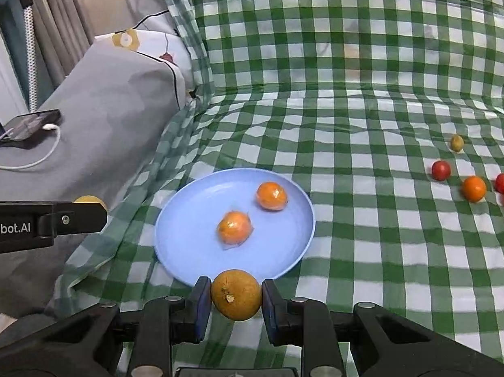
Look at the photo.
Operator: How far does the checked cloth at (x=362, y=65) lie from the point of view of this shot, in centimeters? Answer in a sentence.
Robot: The checked cloth at (x=362, y=65) has a depth from the camera of 54.1 centimeters.
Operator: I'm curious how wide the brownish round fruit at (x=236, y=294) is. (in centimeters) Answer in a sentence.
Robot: For the brownish round fruit at (x=236, y=294), the width is 2.0 centimeters.
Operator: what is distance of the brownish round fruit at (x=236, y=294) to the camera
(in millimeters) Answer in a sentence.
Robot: The range from the camera to the brownish round fruit at (x=236, y=294) is 115 millimeters.
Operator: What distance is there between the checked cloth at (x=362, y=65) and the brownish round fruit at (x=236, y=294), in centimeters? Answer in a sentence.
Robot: Measured in 3D, the distance from the checked cloth at (x=362, y=65) to the brownish round fruit at (x=236, y=294) is 60.6 centimeters.
